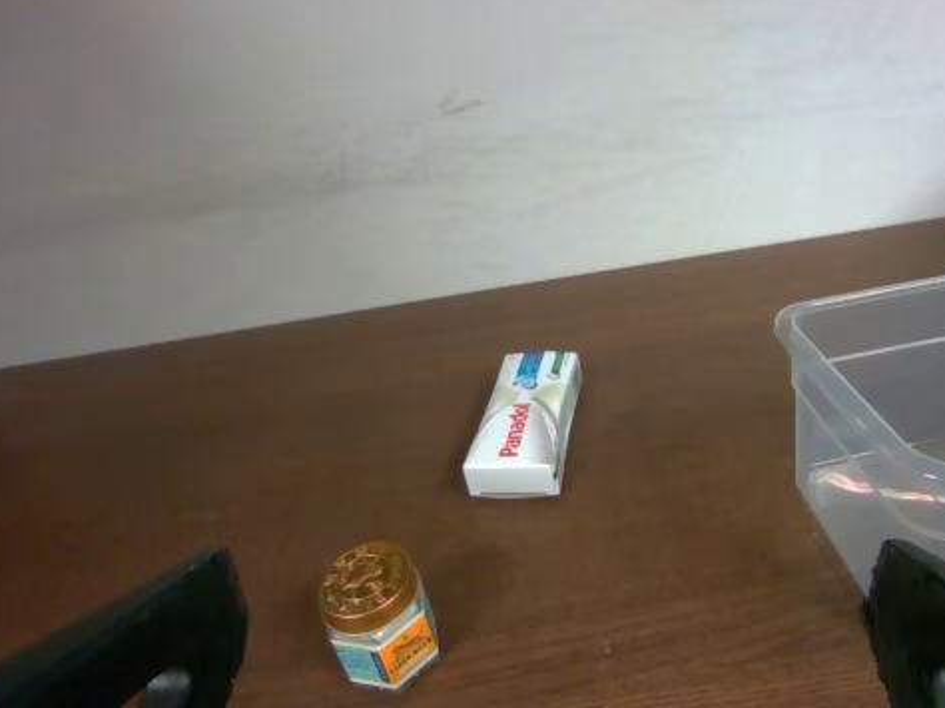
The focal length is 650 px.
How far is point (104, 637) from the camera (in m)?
0.068
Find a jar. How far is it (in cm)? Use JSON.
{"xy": [375, 609], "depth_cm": 24.7}
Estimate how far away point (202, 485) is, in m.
0.415
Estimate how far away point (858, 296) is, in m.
0.310
